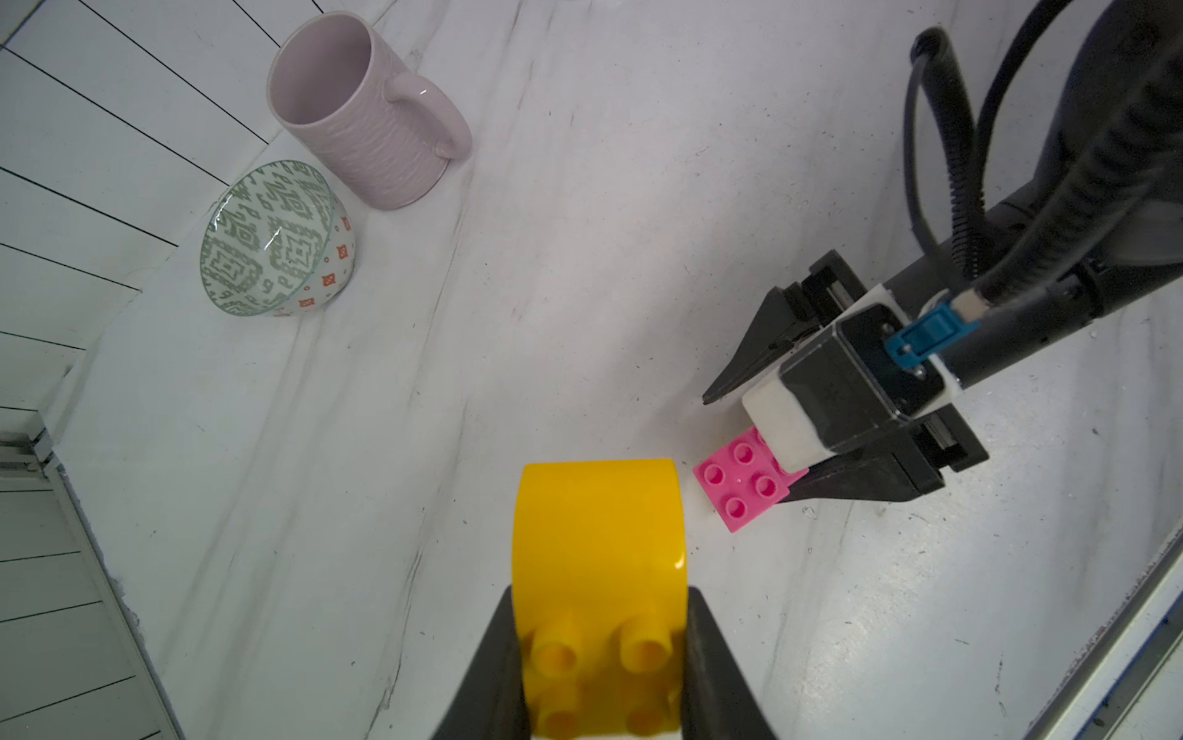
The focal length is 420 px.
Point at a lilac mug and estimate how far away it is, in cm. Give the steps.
Location: (365, 115)
Edge pixels: (320, 160), (406, 67)
Span in the image = sqrt((406 - 320)^2 + (160 - 67)^2) = 127 px
Real span: about 8.7 cm
Depth = focal length * real span / span in the image = 420 * 8.7 / 127 = 28.8 cm
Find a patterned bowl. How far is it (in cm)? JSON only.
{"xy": [275, 242], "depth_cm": 33.6}
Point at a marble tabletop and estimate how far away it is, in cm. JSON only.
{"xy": [577, 257], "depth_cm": 30.5}
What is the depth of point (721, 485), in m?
0.185
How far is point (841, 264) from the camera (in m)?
0.188
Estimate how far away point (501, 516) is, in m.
0.277
